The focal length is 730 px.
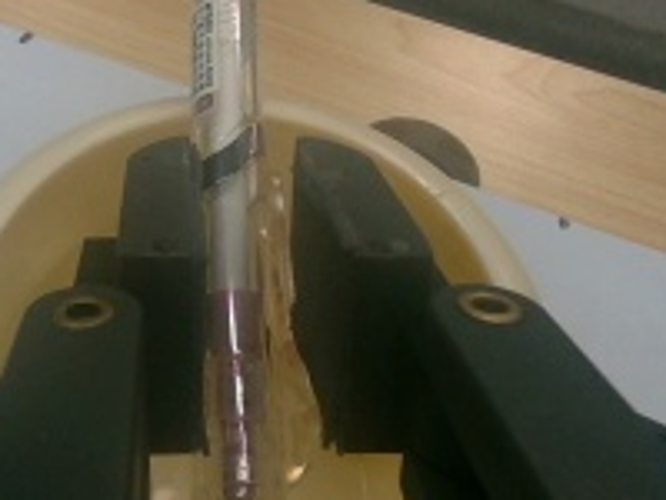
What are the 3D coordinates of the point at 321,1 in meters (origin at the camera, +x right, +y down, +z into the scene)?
(-0.006, -0.112, 0.326)

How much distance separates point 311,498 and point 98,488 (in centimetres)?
13.8

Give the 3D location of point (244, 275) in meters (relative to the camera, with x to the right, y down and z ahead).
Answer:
(-0.011, 0.003, 0.092)

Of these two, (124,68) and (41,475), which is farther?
(124,68)

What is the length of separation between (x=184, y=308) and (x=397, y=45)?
264 millimetres

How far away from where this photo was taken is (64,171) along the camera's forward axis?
4.53 inches

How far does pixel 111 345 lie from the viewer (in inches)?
2.64

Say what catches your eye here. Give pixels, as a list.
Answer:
- clear pen (224, 58)

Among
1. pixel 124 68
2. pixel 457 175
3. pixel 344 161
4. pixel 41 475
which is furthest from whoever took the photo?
pixel 457 175

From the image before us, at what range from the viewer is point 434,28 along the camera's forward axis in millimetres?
329

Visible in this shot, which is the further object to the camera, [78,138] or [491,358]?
[78,138]

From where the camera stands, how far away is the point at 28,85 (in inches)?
9.40

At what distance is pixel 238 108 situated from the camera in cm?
10.0

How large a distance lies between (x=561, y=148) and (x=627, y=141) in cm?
2.9

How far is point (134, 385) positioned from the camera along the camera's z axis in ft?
0.206

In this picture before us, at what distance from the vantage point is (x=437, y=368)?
7.5 cm

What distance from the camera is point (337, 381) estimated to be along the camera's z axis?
0.083 meters

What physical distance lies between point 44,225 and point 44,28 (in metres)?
0.204
